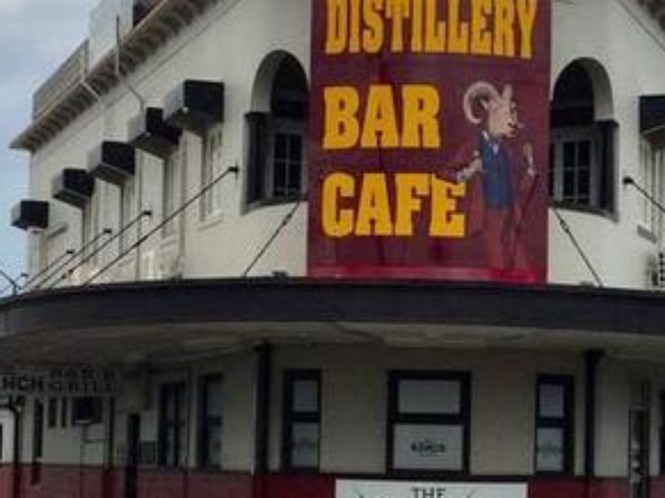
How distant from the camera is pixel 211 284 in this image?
695 inches

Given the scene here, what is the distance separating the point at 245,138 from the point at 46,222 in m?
13.5

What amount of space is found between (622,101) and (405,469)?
18.6 feet

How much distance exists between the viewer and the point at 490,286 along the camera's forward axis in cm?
1721

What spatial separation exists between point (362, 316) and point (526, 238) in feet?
10.1

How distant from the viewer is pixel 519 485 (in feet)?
64.4

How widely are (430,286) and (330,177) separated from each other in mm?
2821

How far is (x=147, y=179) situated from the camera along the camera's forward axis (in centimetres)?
2596

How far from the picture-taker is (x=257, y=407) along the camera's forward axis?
66.3ft

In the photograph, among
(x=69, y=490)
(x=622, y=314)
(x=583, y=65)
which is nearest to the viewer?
(x=622, y=314)

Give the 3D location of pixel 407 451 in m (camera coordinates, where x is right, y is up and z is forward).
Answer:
(0.89, -2.39, 19.88)

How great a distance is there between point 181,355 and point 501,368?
16.5 ft

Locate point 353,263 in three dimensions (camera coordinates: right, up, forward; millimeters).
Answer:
(238, -171, 19411)

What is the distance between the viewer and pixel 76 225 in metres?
32.0

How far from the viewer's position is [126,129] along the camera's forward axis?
27347 millimetres

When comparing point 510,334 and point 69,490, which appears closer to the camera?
point 510,334

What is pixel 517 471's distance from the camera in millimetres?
19845

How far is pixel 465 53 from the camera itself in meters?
19.5

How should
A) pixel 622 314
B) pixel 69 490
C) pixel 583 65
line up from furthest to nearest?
1. pixel 69 490
2. pixel 583 65
3. pixel 622 314

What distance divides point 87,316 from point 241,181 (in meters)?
3.53

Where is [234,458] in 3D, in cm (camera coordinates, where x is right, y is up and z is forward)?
(-121, -260, 2109)

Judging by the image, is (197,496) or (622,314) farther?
(197,496)
